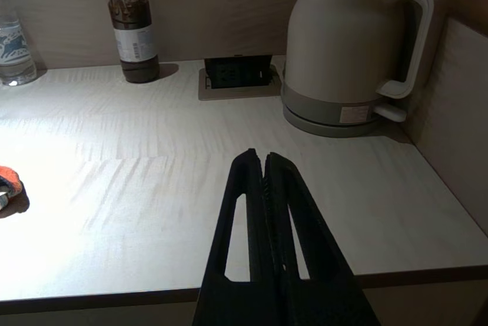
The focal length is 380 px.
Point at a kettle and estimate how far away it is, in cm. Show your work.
Location: (342, 89)
Edges: (287, 43), (431, 59)
Span in pixels = sqrt((431 - 287)^2 + (59 - 43)^2) = 145 px
True span: about 16.9 cm
Distance from the camera = focal length * true span / span in pixels = 380 * 16.9 / 145 = 44.3 cm
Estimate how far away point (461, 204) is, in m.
0.395
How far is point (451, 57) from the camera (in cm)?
38.5
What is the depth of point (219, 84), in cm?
62.8
